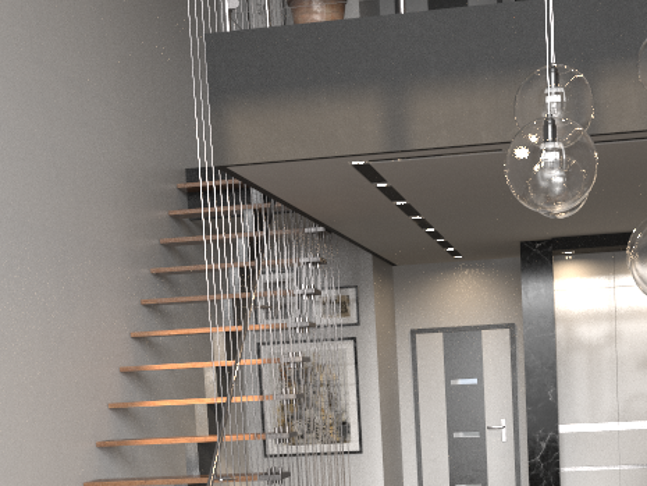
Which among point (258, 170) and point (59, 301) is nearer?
point (258, 170)

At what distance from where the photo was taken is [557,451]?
9818 mm

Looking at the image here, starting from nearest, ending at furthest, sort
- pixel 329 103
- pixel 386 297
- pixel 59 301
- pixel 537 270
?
pixel 329 103 → pixel 59 301 → pixel 537 270 → pixel 386 297

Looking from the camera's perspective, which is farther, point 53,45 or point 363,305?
point 363,305

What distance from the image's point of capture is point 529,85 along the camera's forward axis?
345 cm

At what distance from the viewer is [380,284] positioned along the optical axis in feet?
35.6

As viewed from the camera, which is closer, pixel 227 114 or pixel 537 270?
pixel 227 114

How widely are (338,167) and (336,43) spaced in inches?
23.4

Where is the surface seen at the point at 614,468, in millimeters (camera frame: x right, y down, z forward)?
(2450, 1853, 10049)

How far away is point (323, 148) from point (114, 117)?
2665 mm

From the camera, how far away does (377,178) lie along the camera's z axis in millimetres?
6642

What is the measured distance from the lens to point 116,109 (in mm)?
8231

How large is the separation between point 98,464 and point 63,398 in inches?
22.9

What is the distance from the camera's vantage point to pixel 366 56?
5.90 metres

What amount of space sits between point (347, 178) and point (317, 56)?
2.64ft

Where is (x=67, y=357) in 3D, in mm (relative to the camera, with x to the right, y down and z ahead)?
(-1450, 643, 7003)

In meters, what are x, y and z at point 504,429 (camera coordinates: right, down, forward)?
(1.69, 1.70, 11.27)

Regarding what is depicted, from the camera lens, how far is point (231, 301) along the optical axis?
815 cm

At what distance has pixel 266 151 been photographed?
19.5 feet

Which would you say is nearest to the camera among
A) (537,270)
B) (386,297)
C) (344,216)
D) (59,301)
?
(59,301)

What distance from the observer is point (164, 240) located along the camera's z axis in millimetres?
8783

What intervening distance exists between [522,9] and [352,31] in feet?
2.53

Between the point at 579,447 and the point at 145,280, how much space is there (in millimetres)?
4015
